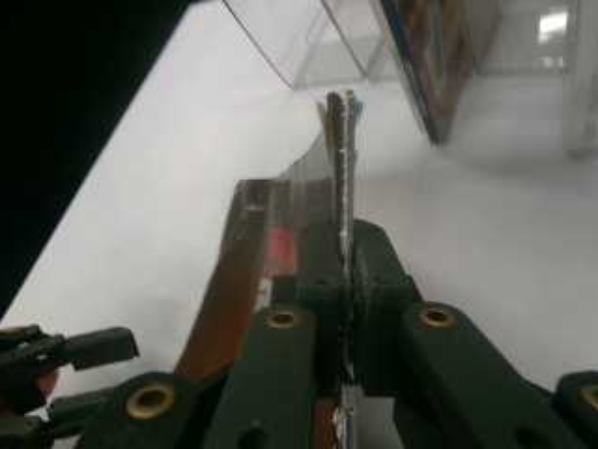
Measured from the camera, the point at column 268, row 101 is 36.1 cm away.
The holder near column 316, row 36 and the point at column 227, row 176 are 14.9 cm apart.
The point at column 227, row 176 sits 34.4 cm from the camera.
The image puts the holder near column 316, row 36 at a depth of 36.0 cm.
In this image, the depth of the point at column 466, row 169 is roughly 22.8 cm.
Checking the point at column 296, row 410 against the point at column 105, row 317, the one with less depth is the point at column 296, row 410.
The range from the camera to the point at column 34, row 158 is 108.1 cm.
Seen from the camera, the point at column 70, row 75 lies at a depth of 112.8 cm.
